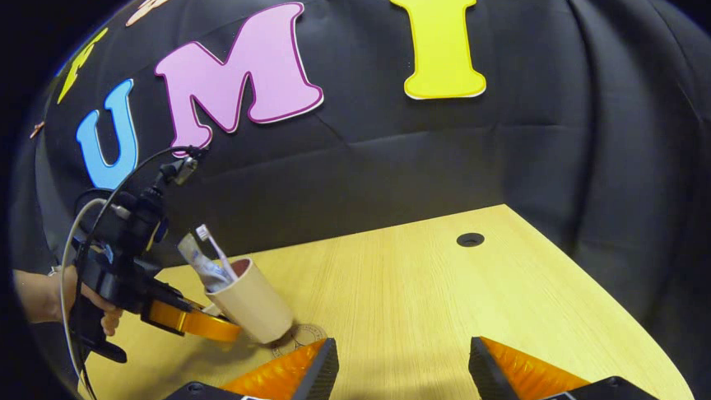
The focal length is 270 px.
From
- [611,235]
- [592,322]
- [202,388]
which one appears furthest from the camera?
[611,235]

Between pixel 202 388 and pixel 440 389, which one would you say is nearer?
pixel 202 388

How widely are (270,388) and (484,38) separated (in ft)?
2.052

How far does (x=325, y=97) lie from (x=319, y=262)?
37.1cm

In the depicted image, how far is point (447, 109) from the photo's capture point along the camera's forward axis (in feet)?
1.549

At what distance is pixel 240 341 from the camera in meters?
0.329

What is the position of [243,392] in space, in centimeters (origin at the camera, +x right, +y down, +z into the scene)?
(-5.1, 8.6, 7.4)

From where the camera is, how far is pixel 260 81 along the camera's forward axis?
1.485ft

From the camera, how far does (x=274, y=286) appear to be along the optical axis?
47.6 cm

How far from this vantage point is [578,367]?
137 millimetres

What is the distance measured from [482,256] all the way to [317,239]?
391 mm

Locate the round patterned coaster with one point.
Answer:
(301, 337)

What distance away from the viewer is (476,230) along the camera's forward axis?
48.0 cm

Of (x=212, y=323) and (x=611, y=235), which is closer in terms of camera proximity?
(x=212, y=323)

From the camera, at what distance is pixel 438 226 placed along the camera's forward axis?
1.785ft

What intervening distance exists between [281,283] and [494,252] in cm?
40.1

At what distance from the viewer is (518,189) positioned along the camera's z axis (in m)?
0.533

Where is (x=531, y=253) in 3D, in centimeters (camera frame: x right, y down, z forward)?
(28.4, 9.2, 35.5)

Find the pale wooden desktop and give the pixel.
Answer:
[423, 295]
